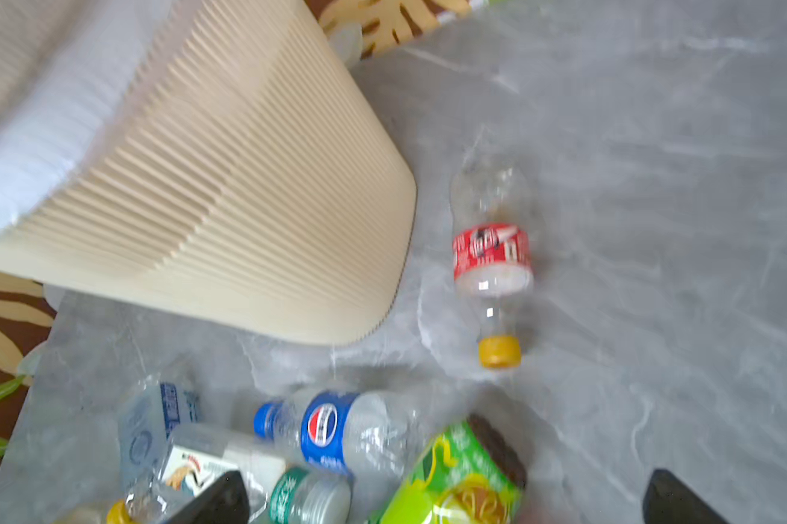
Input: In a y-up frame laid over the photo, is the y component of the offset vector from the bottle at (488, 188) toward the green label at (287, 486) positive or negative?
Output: negative
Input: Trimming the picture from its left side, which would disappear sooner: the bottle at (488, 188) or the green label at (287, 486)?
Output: the green label
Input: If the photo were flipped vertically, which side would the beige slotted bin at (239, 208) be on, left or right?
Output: left
